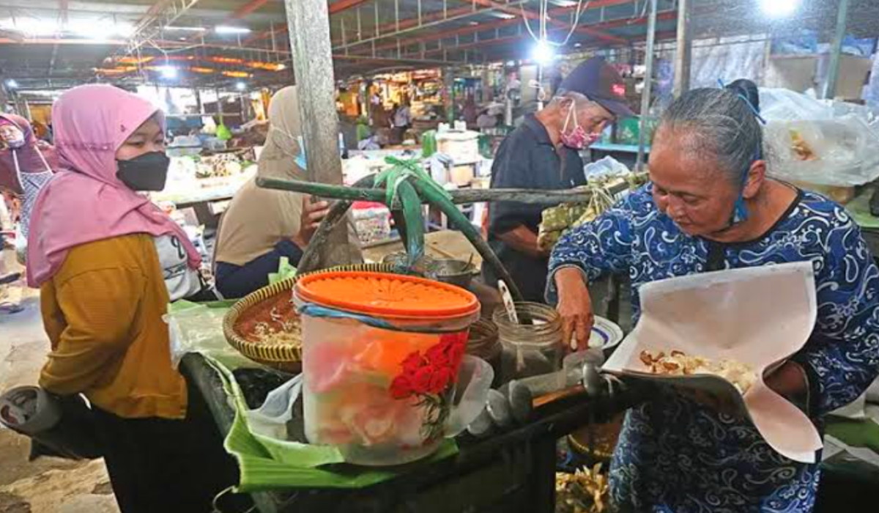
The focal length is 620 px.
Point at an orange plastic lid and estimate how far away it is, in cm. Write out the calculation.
Position in the image: (386, 294)
Opposite edges: (296, 285), (479, 306)
Apparent span = √((479 - 296)² + (306 - 285)²) = 184 px
Real span ≈ 25.4 cm
Distance = focal length × real span / apparent span = 620 × 25.4 / 184 = 85.6 cm
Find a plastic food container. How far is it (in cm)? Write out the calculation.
Position in the image: (379, 360)
Opposite edges: (373, 464), (387, 275)
Apparent span = √((387 - 373)² + (464 - 275)²) = 190 px
Real span ≈ 25.2 cm
Distance = focal length × real span / apparent span = 620 × 25.2 / 190 = 82.2 cm
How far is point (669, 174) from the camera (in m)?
1.194
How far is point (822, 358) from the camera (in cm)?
124.5
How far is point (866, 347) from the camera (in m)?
1.238
